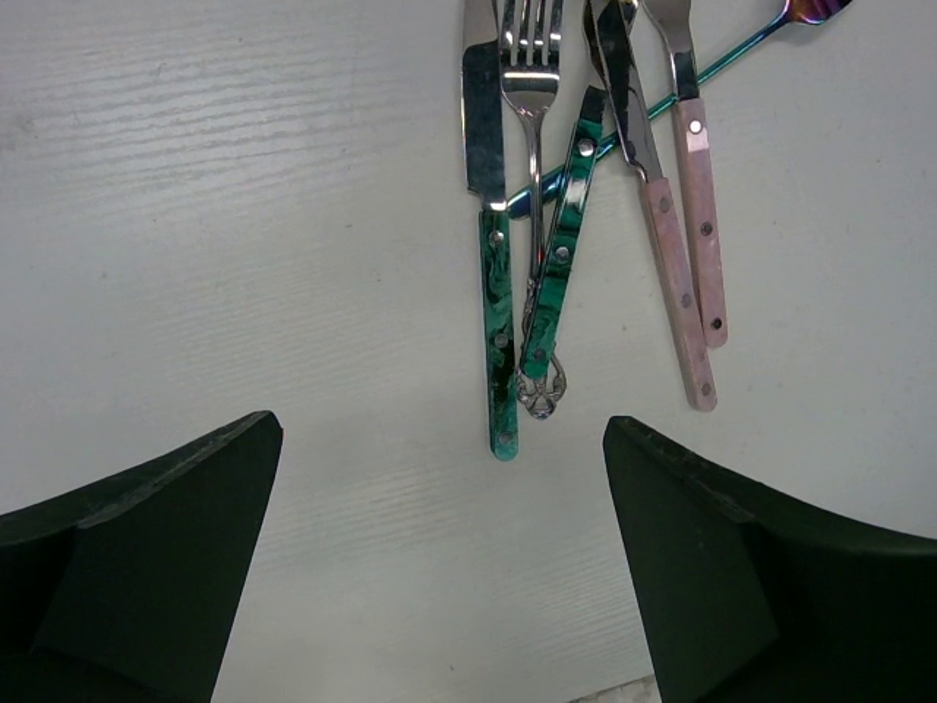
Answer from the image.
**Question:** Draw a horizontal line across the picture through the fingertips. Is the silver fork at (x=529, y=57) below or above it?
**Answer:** above

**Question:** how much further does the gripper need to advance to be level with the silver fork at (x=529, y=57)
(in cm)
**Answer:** 17.4

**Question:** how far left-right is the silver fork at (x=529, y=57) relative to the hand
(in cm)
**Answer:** 3.3 to the right

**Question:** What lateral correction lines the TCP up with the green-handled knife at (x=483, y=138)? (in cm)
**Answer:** 1.4 to the right

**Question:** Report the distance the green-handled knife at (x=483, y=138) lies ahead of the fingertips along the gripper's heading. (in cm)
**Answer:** 14.9

